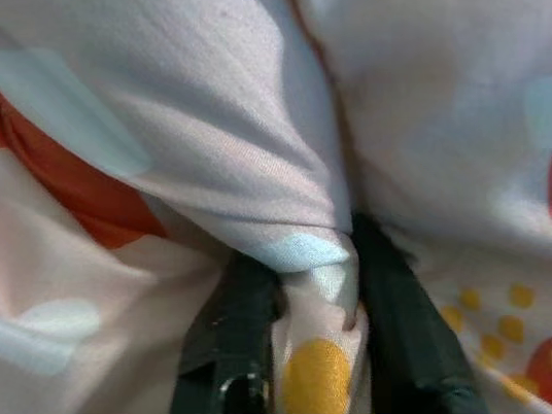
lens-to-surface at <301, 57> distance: 7 centimetres
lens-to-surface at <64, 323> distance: 8 centimetres
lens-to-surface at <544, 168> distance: 7 centimetres
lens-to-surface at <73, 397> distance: 7 centimetres
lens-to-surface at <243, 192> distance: 7 centimetres
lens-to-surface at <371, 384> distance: 7 centimetres
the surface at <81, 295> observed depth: 8 centimetres
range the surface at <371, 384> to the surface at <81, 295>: 5 centimetres
